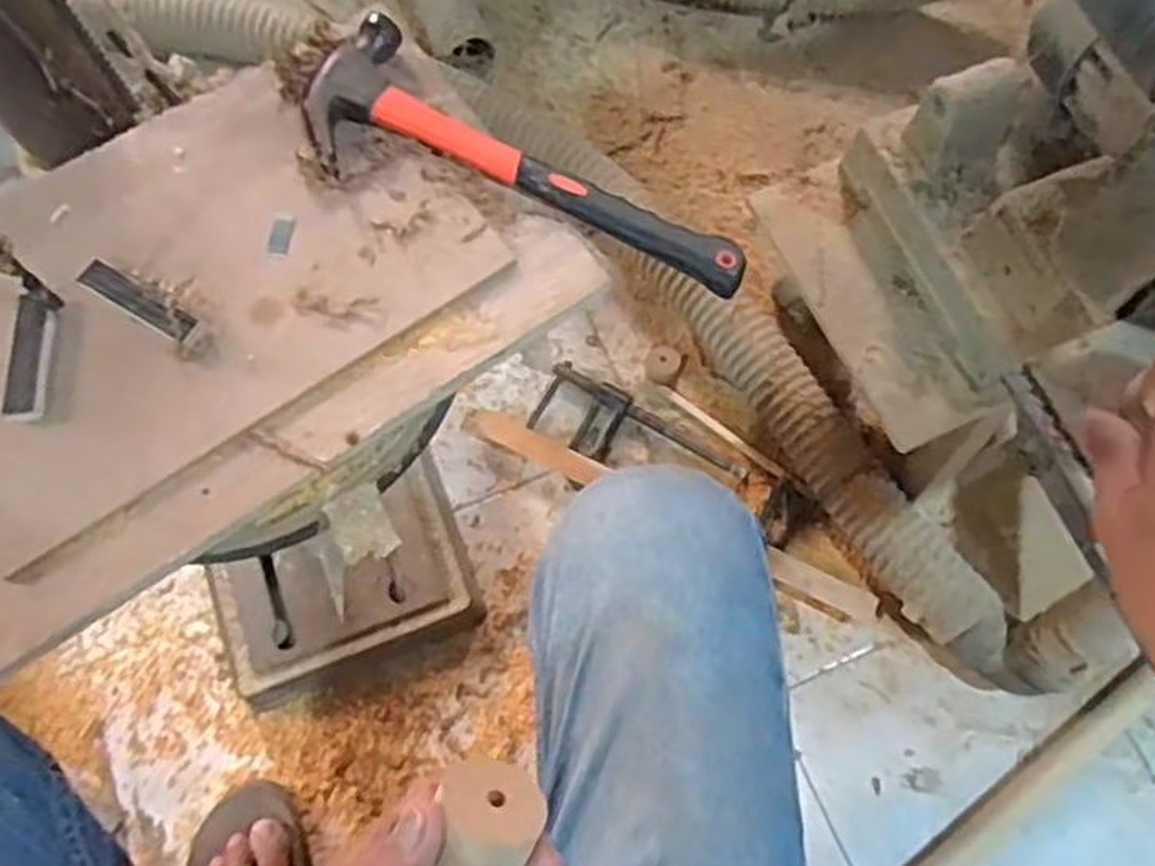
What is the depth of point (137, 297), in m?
0.489
